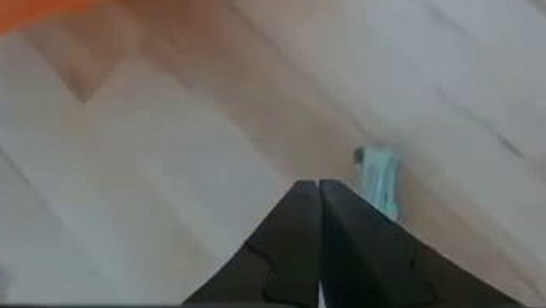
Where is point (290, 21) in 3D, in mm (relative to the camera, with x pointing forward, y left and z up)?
(213, -7, 55)

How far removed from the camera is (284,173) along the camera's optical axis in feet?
0.69

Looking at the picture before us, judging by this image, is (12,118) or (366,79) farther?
(12,118)

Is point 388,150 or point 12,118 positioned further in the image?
point 12,118

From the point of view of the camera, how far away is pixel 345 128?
20.6 cm

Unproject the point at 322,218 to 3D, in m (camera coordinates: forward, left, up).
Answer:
(0.088, -0.008, -0.010)

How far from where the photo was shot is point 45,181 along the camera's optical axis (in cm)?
23.9

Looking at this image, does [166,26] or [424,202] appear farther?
[166,26]

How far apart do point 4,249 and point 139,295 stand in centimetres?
7.2

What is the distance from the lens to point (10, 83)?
0.25 m

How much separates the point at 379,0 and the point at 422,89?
0.04 m

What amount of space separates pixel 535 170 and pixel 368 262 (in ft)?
0.46

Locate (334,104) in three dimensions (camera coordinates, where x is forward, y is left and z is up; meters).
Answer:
(0.207, -0.024, 0.020)

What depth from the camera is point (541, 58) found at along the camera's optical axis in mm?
188

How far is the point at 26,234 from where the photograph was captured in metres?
0.24

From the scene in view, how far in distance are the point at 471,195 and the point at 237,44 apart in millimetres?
109

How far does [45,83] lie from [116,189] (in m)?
0.06

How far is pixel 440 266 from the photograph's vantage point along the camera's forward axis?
71mm

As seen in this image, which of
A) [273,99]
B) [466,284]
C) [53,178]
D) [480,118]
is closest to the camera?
[466,284]

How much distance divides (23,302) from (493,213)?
203 mm

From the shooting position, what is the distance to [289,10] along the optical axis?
0.21 m

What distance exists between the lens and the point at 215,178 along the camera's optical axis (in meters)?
0.22

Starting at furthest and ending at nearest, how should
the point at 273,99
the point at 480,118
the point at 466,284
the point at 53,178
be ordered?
the point at 53,178 > the point at 273,99 > the point at 480,118 > the point at 466,284
